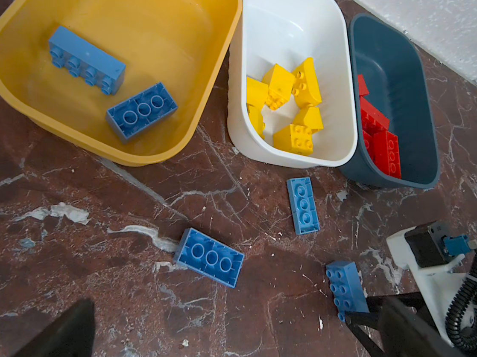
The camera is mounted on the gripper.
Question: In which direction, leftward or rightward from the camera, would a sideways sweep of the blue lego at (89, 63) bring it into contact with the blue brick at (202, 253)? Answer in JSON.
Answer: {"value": "rightward"}

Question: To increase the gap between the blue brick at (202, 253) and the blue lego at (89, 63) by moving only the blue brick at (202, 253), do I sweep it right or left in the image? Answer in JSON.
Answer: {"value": "right"}

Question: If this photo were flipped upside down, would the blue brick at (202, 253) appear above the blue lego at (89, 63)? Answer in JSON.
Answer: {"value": "yes"}

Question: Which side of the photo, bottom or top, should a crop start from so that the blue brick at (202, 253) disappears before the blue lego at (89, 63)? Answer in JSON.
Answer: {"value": "bottom"}

